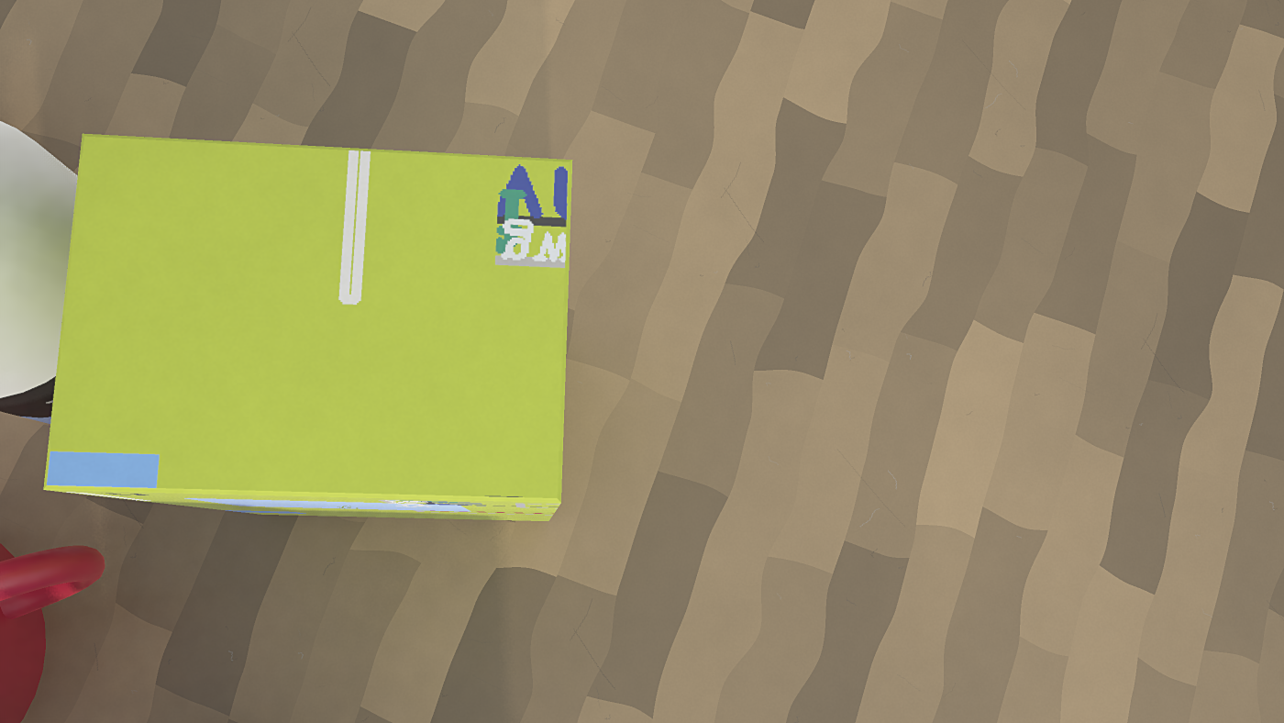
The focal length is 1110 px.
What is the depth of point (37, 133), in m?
0.378
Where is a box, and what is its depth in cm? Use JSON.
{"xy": [314, 330], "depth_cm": 21.0}
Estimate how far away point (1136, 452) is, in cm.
39.7
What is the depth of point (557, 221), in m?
0.218
